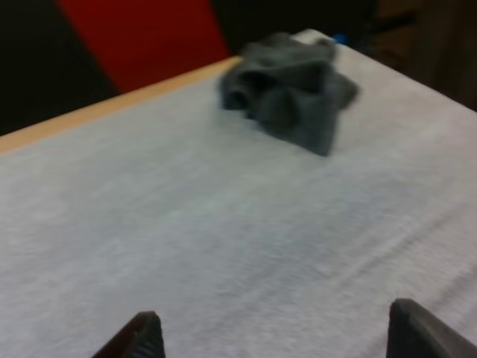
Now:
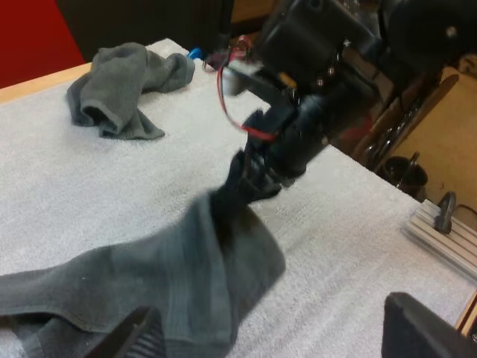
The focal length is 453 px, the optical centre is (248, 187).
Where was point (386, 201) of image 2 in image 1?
out of view
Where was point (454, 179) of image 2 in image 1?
out of view
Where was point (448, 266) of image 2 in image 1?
out of view
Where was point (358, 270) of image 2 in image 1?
out of view
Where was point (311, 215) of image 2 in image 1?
[455, 171]
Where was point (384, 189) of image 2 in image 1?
out of view
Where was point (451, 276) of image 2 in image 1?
out of view
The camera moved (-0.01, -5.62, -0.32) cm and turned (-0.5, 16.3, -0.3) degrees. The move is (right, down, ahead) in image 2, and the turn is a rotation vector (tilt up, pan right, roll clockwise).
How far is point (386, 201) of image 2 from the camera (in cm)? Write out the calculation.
Same point in image 1: out of view, so can't triangulate
Estimated depth: about 59.9 cm
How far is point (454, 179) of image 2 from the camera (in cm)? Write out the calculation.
Same point in image 1: out of view, so can't triangulate
Estimated depth: about 150.2 cm
